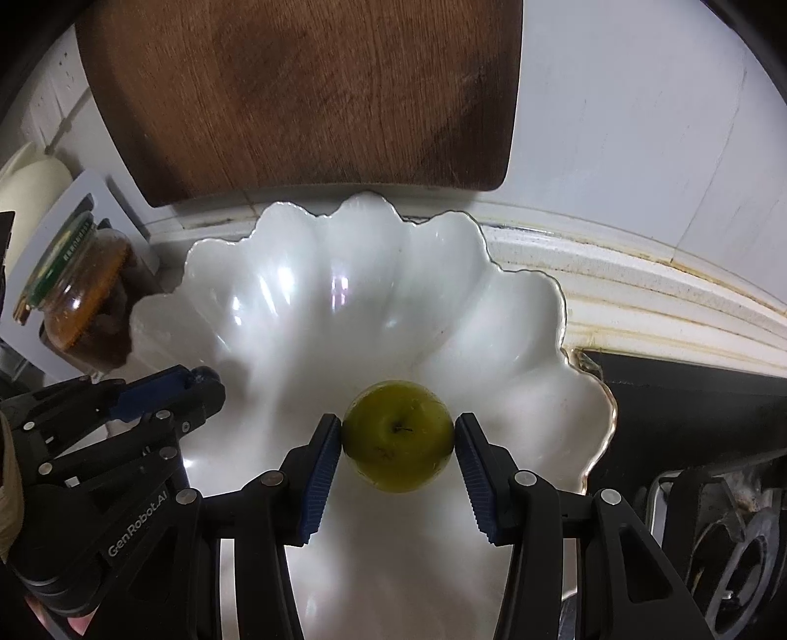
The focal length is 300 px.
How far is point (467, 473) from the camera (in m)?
0.10
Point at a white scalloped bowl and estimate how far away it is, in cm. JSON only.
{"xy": [345, 286], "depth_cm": 20.2}
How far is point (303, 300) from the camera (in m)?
0.20
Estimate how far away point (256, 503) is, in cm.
6.4
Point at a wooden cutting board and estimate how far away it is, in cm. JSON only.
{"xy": [305, 99], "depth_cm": 10.2}
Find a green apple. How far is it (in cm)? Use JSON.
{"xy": [397, 436], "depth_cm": 10.7}
